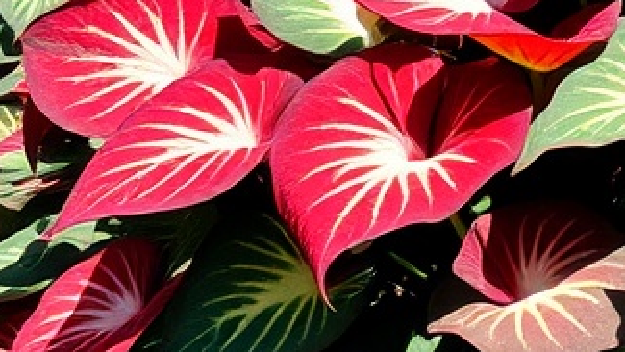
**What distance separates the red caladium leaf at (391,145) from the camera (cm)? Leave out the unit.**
114.8

